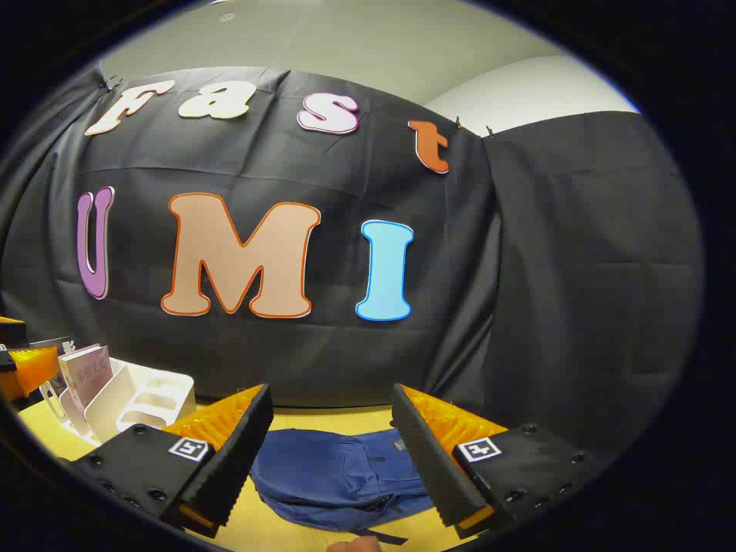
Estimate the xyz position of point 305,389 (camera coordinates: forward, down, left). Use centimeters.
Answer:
(57.3, 34.1, 15.8)

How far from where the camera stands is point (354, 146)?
2.184 feet

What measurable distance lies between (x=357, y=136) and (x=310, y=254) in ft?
1.556

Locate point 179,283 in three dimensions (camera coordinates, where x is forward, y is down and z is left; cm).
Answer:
(43.4, 1.5, 42.0)

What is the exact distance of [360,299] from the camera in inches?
24.97

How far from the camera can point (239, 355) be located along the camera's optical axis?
512 mm

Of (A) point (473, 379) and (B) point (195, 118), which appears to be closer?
(B) point (195, 118)

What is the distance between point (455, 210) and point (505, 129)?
701 millimetres

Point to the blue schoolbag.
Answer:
(332, 475)

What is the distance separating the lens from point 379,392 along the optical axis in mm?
662

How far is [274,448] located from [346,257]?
55.2 cm

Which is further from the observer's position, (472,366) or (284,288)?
(472,366)

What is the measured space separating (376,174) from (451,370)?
76.5 cm

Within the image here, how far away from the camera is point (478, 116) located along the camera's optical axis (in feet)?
3.399

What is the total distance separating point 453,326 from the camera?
0.778 metres

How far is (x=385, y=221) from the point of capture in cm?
69.1

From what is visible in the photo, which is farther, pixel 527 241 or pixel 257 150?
pixel 527 241

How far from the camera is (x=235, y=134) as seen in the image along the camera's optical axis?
47.6 centimetres
